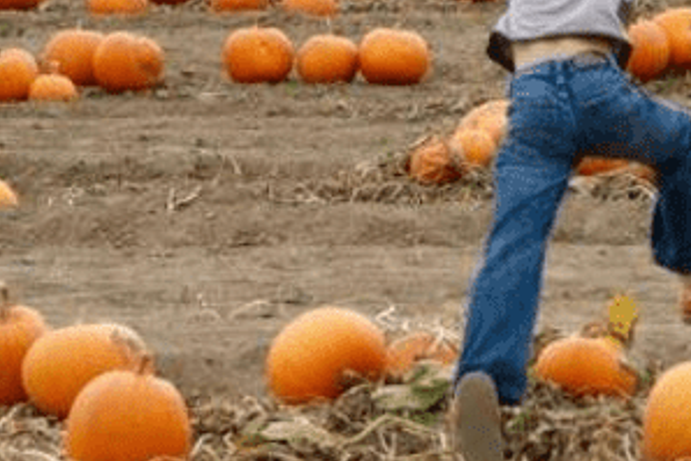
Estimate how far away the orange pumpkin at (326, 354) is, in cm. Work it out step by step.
Opposite edges: (266, 354), (387, 354)
Actual span ≈ 34.2 cm
Span in the image = 387 − 266 = 121 px
Focal length ≈ 3970 px
Depth = focal length × actual span / span in the image = 3970 × 34.2 / 121 = 1122.1 cm
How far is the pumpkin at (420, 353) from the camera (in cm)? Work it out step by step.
Opposite edges: (385, 366), (456, 344)
Actual span ≈ 21.5 cm
Span in the image = √((456 − 385)² + (366 − 344)²) = 74 px
Depth = focal length × actual span / span in the image = 3970 × 21.5 / 74 = 1153.4 cm
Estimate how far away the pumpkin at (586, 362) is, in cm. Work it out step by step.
Opposite edges: (534, 370), (637, 372)
Actual span ≈ 29.0 cm
Span in the image = √((637 − 534)² + (372 − 370)²) = 103 px
Depth = focal length × actual span / span in the image = 3970 × 29.0 / 103 = 1117.8 cm
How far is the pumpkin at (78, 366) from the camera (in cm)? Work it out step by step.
Opposite edges: (28, 401), (132, 329)
Actual span ≈ 35.4 cm
Span in the image = √((132 − 28)² + (401 − 329)²) = 126 px
Depth = focal length × actual span / span in the image = 3970 × 35.4 / 126 = 1115.4 cm
